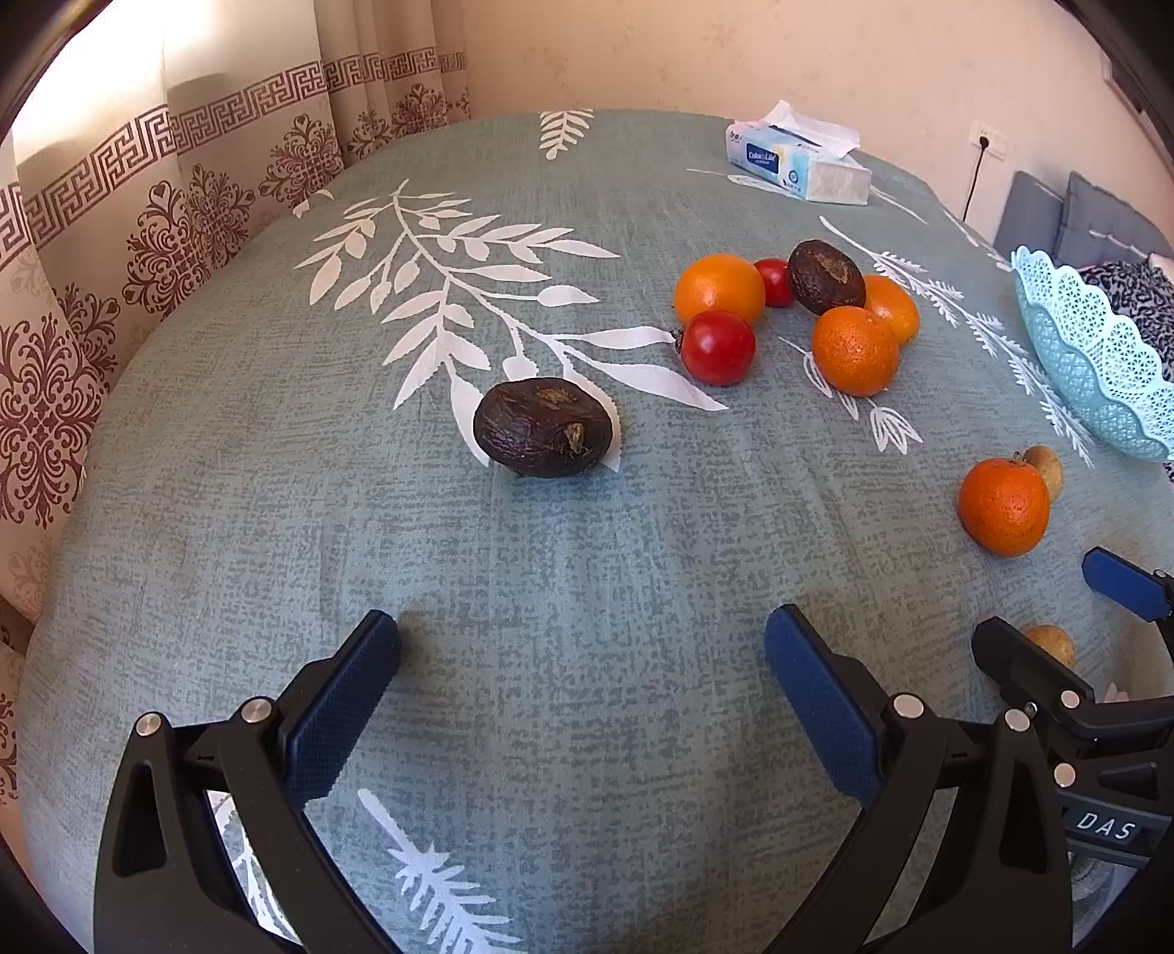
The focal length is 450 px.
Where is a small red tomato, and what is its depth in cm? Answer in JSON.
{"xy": [715, 343], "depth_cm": 15.3}
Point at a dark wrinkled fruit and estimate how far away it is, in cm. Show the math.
Location: (536, 425)
Opposite edges: (473, 427), (612, 427)
Apparent size = 612 − 473 = 139 px
True size ≈ 4.0 cm
Distance = focal length × true size ÷ apparent size = 450 × 4.0 ÷ 139 = 12.9 cm
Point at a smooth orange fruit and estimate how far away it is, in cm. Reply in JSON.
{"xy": [853, 346], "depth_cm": 14.7}
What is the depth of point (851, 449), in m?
0.147
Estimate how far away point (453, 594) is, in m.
0.118
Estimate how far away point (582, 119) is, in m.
0.401
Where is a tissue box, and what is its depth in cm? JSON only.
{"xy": [789, 160], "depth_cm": 28.8}
